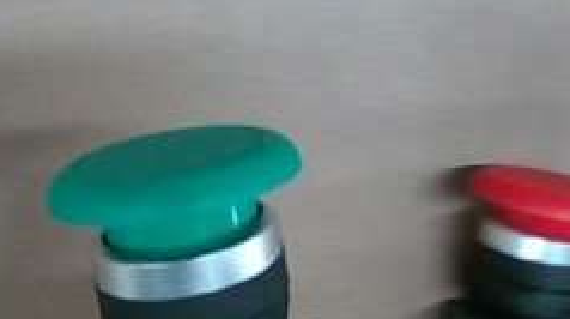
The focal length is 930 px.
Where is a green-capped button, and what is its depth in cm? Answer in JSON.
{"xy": [168, 195], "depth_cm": 12.8}
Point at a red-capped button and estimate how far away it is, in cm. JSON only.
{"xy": [540, 202], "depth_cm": 21.7}
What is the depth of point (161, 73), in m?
0.229
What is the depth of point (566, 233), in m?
0.219
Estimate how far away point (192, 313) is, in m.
0.128
